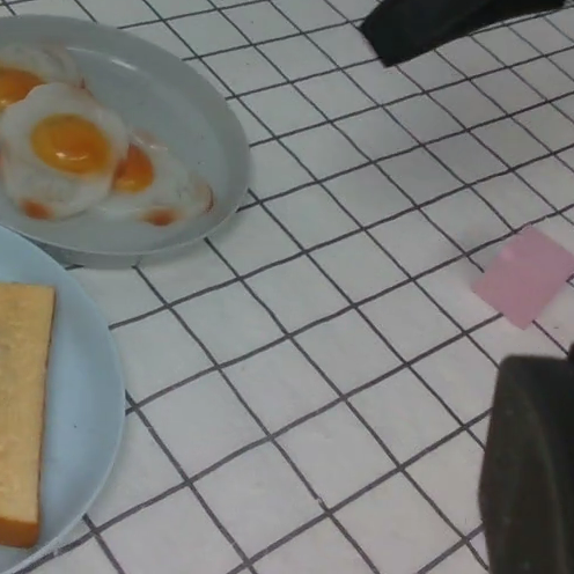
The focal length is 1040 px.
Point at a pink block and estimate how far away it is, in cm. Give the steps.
Location: (529, 271)
Endpoints: (499, 309), (553, 241)
Span in pixels = √((553 − 499)² + (309 − 241)²) = 87 px
Physical span ≈ 5.1 cm
Depth = focal length × physical span / span in pixels = 1040 × 5.1 / 87 = 61.0 cm
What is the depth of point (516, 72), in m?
0.856
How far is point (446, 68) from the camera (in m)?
0.827
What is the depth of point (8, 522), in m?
0.391
